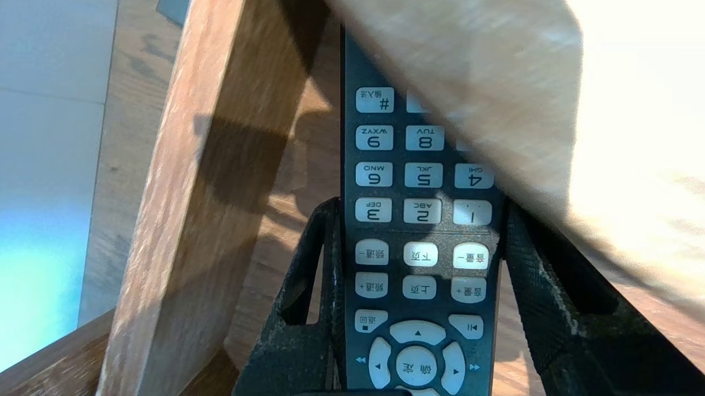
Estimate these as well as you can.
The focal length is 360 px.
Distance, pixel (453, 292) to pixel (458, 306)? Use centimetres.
0.4 centimetres
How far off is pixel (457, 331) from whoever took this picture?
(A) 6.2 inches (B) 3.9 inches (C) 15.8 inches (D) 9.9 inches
(B) 3.9 inches
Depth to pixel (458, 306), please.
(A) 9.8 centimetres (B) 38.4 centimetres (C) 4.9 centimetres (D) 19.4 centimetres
(A) 9.8 centimetres
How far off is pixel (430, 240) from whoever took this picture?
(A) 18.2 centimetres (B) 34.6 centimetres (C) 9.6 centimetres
(C) 9.6 centimetres
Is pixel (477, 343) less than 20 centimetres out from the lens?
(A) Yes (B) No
(A) Yes
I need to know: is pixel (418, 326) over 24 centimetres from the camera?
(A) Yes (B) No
(B) No
